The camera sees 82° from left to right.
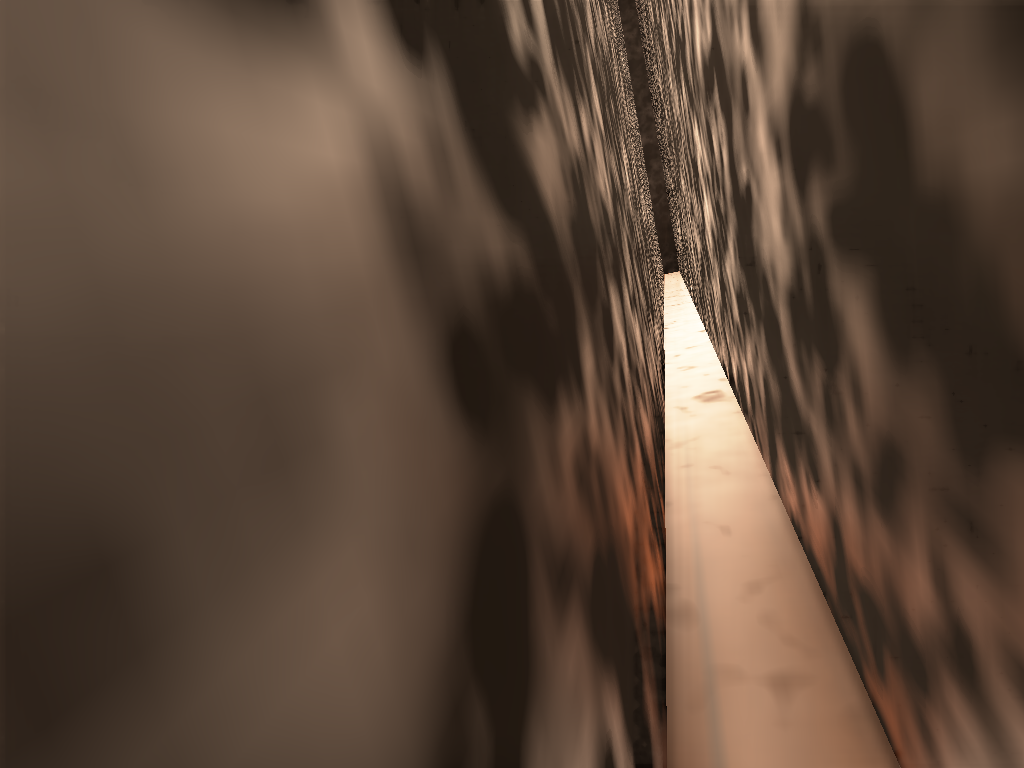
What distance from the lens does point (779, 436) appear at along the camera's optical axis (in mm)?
371

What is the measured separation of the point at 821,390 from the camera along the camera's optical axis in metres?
0.231

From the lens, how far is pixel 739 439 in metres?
0.547

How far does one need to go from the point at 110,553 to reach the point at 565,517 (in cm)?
10.9

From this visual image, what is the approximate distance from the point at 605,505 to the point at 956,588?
90mm

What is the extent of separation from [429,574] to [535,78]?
174mm

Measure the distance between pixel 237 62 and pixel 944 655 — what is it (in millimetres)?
186

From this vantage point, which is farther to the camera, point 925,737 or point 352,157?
point 925,737

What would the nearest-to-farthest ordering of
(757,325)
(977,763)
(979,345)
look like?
(979,345), (977,763), (757,325)

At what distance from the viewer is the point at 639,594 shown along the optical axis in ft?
0.758

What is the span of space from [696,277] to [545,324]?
1.116 m

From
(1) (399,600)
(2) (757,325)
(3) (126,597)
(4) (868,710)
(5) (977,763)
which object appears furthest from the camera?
(2) (757,325)

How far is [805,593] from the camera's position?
0.310 meters

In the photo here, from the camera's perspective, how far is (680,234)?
1.799 meters

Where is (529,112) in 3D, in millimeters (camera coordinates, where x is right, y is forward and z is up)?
(5, 172, 79)

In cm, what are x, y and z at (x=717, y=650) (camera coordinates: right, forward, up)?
(9.8, 28.3, -12.8)

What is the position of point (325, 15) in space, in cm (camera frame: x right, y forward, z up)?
(-2.0, 6.5, 4.0)

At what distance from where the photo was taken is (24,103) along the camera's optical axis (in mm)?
32

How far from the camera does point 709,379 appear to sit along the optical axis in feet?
2.577

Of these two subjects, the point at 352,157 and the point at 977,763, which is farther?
the point at 977,763

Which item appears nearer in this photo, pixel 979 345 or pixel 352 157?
pixel 352 157

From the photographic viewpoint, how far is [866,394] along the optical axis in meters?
0.173

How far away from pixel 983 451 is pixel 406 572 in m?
0.107
